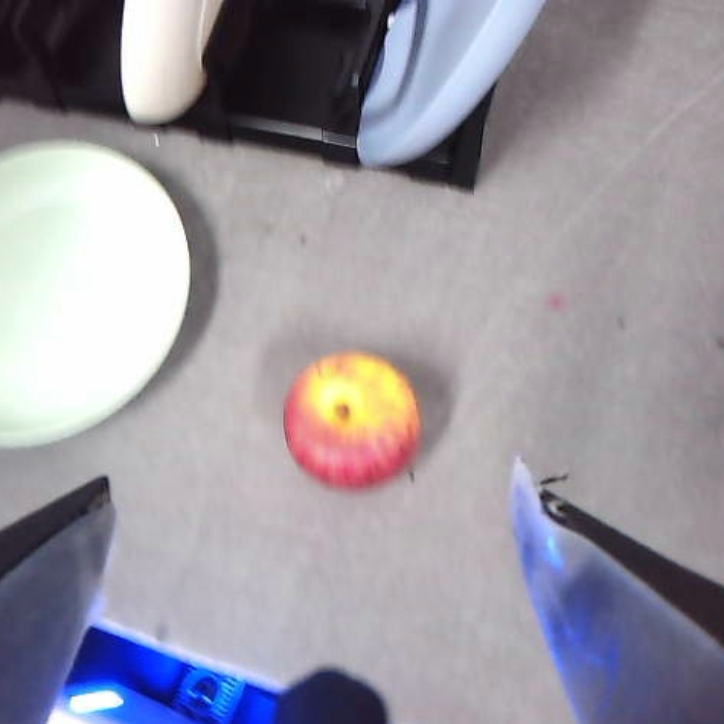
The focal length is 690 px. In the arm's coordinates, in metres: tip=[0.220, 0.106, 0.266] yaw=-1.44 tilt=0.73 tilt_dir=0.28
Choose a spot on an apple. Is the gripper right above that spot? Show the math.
Apple: at (352, 422)
Where the gripper would land: (372, 571)
Offset right in the picture: about -0.006 m
Offset up in the picture: about 0.066 m
Picture right, in the arm's axes = (cos(yaw), sin(yaw)) = (cos(-1.44), sin(-1.44)) = (0.130, -0.991)
Picture up, in the arm's axes = (-sin(yaw), cos(yaw)) = (0.991, 0.130)
Move = offset right * picture right + offset up * picture up = -0.006 * (0.130, -0.991) + 0.066 * (0.991, 0.130) = (0.065, 0.015) m
Goal = tip + move = (0.220, 0.106) + (0.065, 0.015) = (0.285, 0.121) m
Distance to move = sqrt(0.065^2 + 0.015^2) = 0.067 m
Lined up (within 0.02 m)? 0.067 >= 0.02, so no
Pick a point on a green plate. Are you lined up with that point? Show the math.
Green plate: at (40, 278)
Where the gripper would land: (372, 571)
Offset right in the picture: about -0.214 m
Offset up in the picture: about 0.181 m
Picture right, in the arm's axes = (cos(yaw), sin(yaw)) = (cos(-1.44), sin(-1.44)) = (0.130, -0.991)
Picture up, in the arm's axes = (-sin(yaw), cos(yaw)) = (0.991, 0.130)
Move = offset right * picture right + offset up * picture up = -0.214 * (0.130, -0.991) + 0.181 * (0.991, 0.130) = (0.152, 0.236) m
Goal = tip + move = (0.220, 0.106) + (0.152, 0.236) = (0.372, 0.342) m
Distance to move = sqrt(0.152^2 + 0.236^2) = 0.281 m
Lined up (within 0.02 m)? 0.281 >= 0.02, so no
